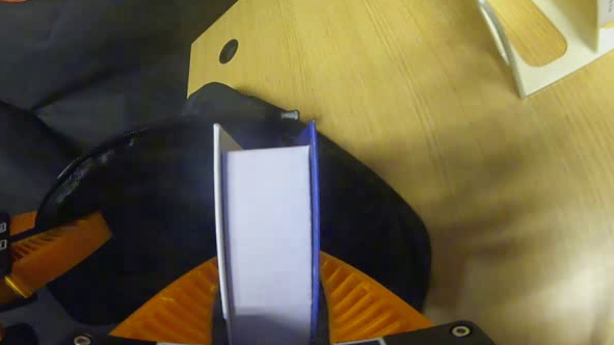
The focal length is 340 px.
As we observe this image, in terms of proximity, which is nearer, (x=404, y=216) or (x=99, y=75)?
(x=404, y=216)

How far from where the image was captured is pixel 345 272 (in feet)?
0.435

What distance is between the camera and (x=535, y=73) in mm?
250

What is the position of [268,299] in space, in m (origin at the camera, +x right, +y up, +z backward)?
(-0.012, -0.052, -0.111)

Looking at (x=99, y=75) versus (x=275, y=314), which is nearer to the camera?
(x=275, y=314)

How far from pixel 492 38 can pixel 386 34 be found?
5.43 inches

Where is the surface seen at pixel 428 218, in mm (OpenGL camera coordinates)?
(121, -55, -314)

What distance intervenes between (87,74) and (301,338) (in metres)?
0.882

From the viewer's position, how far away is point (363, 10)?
0.397 metres

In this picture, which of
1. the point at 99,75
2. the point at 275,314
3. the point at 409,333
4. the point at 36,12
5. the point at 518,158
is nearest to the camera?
the point at 409,333

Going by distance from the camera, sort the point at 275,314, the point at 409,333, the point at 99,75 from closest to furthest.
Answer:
the point at 409,333, the point at 275,314, the point at 99,75

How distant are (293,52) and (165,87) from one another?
1.696ft

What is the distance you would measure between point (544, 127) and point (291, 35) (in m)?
0.397

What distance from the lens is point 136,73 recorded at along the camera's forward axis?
75.2cm

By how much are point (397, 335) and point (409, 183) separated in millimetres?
265

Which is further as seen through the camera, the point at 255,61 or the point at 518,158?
the point at 255,61

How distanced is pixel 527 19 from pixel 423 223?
259 mm

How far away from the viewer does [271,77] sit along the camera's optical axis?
499 mm

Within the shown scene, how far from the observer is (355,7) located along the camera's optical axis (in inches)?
15.99

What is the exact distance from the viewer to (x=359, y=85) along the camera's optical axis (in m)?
0.389

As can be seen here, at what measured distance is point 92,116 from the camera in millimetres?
794

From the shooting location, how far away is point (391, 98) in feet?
1.176

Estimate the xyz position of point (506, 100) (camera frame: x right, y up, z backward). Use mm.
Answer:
(195, 68, -272)
